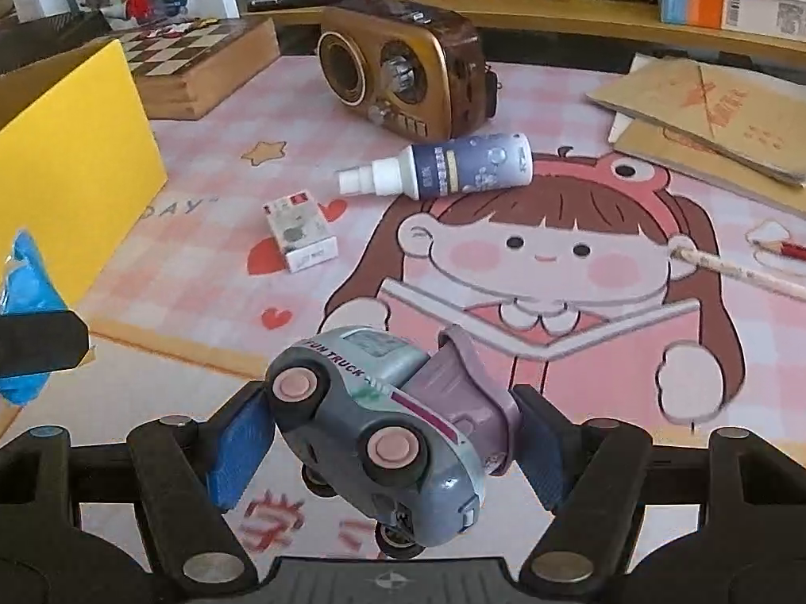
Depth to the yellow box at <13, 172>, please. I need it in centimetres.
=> 27.6 centimetres
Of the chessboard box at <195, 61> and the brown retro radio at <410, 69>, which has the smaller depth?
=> the brown retro radio
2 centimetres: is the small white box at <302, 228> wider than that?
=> yes
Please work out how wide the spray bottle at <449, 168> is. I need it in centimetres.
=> 3.2 centimetres
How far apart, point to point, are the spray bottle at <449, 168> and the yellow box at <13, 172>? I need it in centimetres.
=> 25.0 centimetres
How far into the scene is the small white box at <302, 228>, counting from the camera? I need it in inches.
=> 13.2 inches
